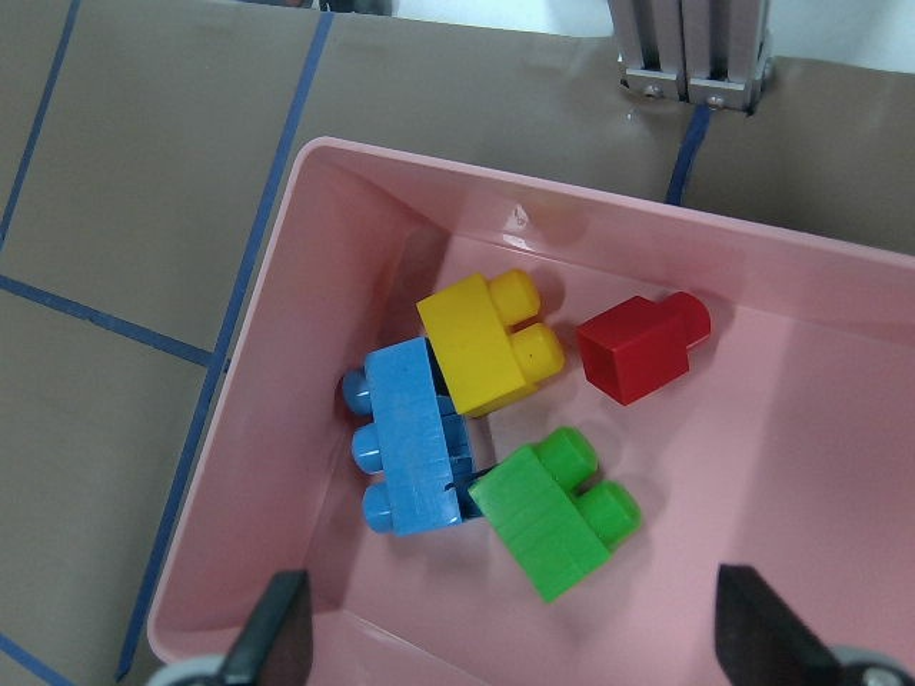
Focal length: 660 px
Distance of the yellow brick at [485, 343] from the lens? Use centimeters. Roughly 32.7 cm from the viewpoint.
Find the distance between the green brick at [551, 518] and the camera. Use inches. The depth is 11.9 in.
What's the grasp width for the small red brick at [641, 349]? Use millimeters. Somewhere near 44 mm.
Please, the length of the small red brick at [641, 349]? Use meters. About 0.063 m.
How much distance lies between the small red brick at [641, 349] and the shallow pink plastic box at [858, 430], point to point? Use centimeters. Estimated: 10.5 cm.
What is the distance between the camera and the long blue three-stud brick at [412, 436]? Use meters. It's 0.334 m away.
